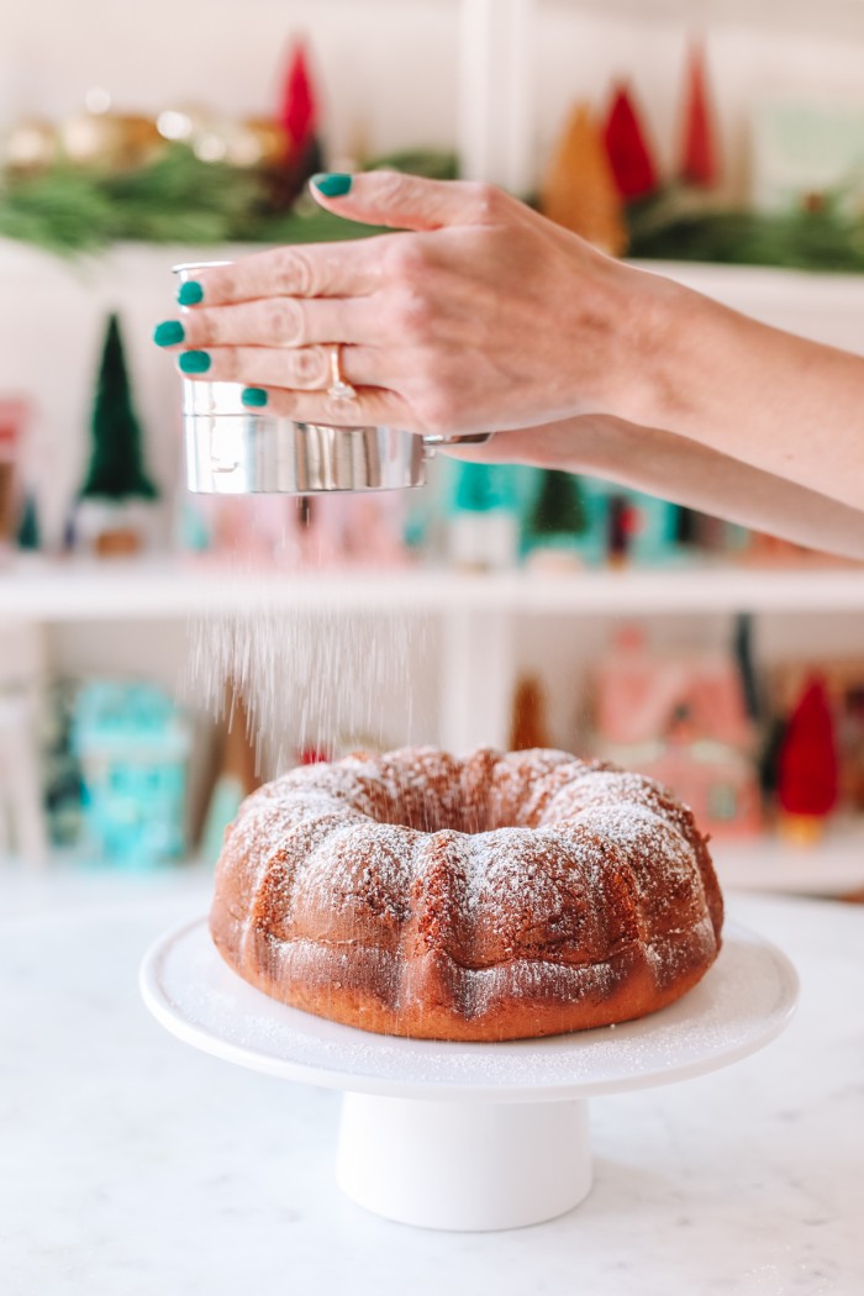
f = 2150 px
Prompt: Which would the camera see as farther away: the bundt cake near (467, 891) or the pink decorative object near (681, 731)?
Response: It would be the pink decorative object.

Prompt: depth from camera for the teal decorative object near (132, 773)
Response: The depth is 1.9m.

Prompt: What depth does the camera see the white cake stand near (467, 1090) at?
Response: The white cake stand near (467, 1090) sits about 0.9m away.

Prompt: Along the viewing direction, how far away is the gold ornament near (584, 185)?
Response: It's about 1.8m away.

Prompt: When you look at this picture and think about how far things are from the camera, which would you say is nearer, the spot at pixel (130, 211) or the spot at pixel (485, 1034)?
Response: It's the spot at pixel (485, 1034).

